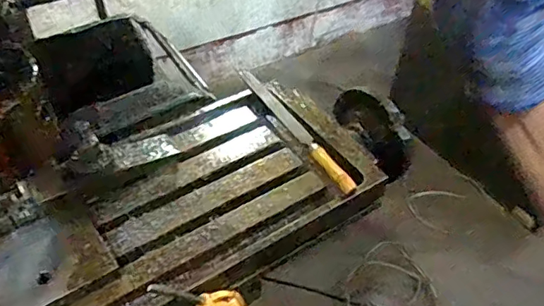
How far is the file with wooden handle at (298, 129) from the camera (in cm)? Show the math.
Edge pixels: (238, 73), (351, 195)
Physical size: about 21.7 cm
Size in pixels = sqrt((351 - 238)^2 + (195 - 73)^2) = 166 px
Focal length: about 510 px
Depth = focal length * physical size / size in pixels = 510 * 21.7 / 166 = 66.7 cm
